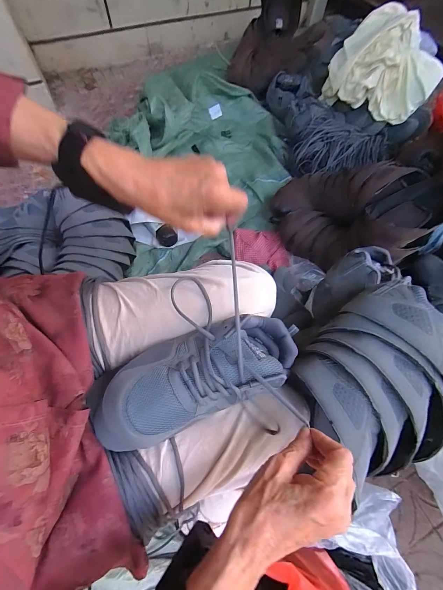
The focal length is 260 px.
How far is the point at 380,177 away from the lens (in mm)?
715

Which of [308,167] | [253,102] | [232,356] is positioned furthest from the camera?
[253,102]

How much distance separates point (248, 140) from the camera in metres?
1.081

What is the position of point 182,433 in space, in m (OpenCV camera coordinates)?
(-0.049, 0.173, 0.314)

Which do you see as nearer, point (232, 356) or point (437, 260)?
point (232, 356)

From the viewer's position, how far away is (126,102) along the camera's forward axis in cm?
108.0

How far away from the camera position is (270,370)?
0.315m

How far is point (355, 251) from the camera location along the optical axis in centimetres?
47.6

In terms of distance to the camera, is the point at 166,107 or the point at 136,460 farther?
the point at 166,107

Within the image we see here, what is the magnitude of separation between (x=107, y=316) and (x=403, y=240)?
0.699 meters

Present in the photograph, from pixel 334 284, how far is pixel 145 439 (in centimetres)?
37.9

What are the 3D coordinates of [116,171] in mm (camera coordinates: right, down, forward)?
(-100, -115, 256)

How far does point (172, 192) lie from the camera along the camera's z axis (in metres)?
0.263

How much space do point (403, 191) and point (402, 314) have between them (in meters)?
0.570

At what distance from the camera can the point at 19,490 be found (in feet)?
0.614

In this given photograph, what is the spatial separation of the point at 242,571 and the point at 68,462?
0.592ft

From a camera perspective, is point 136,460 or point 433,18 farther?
point 433,18

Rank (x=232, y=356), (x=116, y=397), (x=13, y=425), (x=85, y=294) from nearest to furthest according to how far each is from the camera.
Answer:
(x=13, y=425) → (x=116, y=397) → (x=232, y=356) → (x=85, y=294)

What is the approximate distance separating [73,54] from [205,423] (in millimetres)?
1377

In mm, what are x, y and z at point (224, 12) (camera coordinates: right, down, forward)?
(15, -1207, 1216)

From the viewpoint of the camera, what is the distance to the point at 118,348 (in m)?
0.351

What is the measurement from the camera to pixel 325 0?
142.4 centimetres

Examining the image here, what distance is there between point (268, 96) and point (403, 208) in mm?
735
